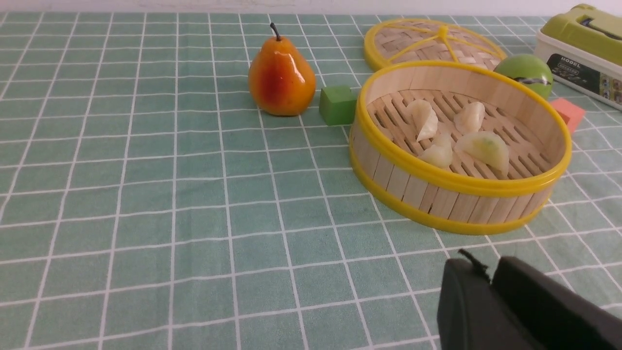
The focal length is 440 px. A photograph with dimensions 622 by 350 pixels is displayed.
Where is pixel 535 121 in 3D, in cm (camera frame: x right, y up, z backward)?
(24.8, 6.6, -49.5)

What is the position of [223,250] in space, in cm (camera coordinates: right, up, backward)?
(-7.8, -6.0, -38.0)

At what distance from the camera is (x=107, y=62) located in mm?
586

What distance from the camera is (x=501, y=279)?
4.35 inches

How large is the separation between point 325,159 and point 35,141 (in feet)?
0.993

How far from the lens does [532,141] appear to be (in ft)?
1.599

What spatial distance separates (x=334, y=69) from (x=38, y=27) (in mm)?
434

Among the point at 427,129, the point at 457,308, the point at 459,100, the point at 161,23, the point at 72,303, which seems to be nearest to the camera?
the point at 457,308

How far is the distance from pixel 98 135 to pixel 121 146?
0.032 m

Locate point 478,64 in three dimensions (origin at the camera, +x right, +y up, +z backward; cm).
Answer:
(23.5, 16.5, -62.9)

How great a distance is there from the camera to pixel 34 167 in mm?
429

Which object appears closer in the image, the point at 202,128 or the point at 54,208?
the point at 54,208

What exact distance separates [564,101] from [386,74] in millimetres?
246

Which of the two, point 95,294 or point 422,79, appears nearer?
point 95,294

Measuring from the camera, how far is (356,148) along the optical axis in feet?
1.526

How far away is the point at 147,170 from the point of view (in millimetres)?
442

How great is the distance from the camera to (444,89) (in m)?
0.551

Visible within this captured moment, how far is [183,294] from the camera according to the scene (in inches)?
13.56

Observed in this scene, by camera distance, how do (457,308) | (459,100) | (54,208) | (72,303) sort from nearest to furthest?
(457,308)
(72,303)
(54,208)
(459,100)

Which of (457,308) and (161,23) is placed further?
(161,23)

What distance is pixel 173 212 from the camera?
40.6 cm

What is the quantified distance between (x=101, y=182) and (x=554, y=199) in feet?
1.557

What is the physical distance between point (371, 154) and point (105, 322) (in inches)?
10.62
